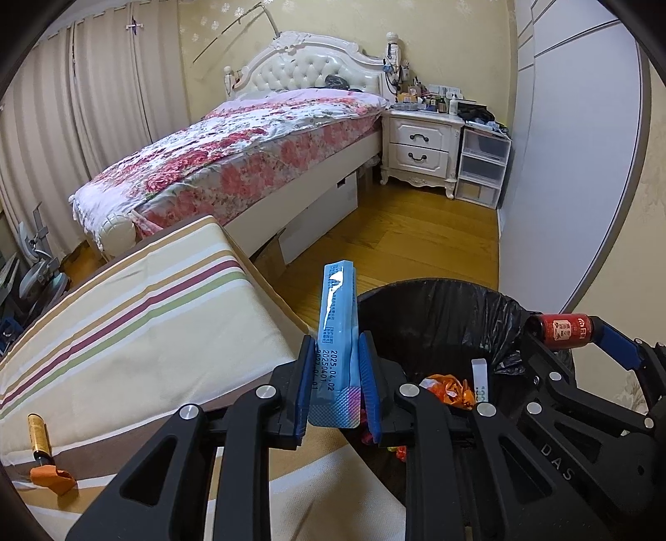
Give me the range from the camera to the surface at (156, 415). Maybe 12.2 cm.
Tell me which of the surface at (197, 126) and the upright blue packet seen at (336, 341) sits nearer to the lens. That would be the upright blue packet seen at (336, 341).
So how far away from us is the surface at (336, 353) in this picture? 11.1 cm or so.
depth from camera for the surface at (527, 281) Approximately 62.6 cm.
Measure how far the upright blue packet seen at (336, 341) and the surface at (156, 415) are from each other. 13.7 cm or so.
